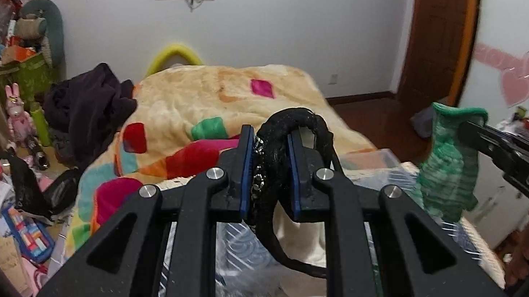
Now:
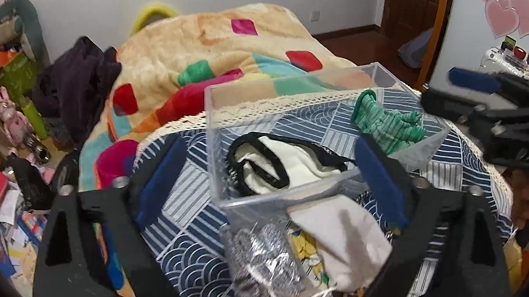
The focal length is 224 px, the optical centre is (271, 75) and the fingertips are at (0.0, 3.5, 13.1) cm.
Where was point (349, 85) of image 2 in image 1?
[357, 163]
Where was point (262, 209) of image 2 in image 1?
[257, 276]
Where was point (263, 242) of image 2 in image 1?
out of view
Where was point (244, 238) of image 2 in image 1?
out of view
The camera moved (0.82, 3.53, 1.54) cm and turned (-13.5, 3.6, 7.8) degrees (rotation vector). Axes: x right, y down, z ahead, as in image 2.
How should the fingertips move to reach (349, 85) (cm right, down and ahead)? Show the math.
In image 1: (357, 163)
Lens distortion: too large to triangulate
Depth by eye ≈ 33.8 cm
Right of the camera ≈ 12.3 cm
Down from the camera ≈ 1.5 cm
Offset = (right, down, depth) - fingertips = (12.3, 1.5, 33.8) - (0.0, 3.5, 13.1) = (12.3, -2.0, 20.7) cm
Between the fingers? no
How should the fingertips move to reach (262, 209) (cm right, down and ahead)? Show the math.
In image 1: (257, 276)
Lens distortion: too large to triangulate
Depth by eye ≈ 15.7 cm
Right of the camera ≈ -0.7 cm
Down from the camera ≈ 10.8 cm
Offset = (right, down, depth) - fingertips = (-0.7, 10.8, 15.7) - (0.0, 3.5, 13.1) = (-0.7, 7.3, 2.6) cm
Between the fingers? no
